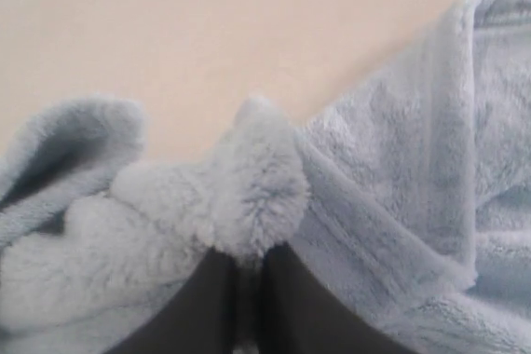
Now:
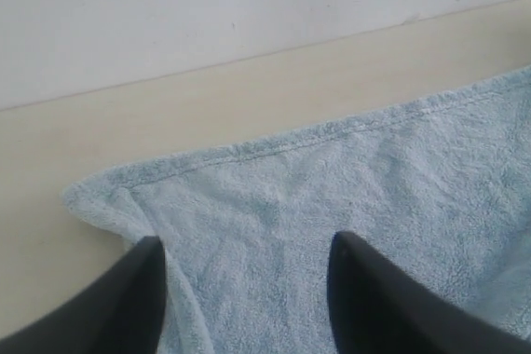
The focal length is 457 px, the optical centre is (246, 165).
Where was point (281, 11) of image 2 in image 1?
out of view
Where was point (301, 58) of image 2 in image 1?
out of view
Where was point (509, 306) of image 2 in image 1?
[484, 204]
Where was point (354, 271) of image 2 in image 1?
on the gripper
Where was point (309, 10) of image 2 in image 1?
out of view
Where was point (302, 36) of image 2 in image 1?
out of view
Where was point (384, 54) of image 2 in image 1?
out of view
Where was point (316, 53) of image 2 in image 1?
out of view
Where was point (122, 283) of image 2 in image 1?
on the gripper
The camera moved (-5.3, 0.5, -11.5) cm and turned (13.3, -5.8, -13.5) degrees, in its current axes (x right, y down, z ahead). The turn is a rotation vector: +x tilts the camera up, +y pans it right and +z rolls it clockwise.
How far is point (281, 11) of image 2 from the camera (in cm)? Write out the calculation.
In image 1: out of view, so can't triangulate
Estimated depth ≈ 52.6 cm
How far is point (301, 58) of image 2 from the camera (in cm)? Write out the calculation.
In image 1: out of view, so can't triangulate
Estimated depth ≈ 55.8 cm
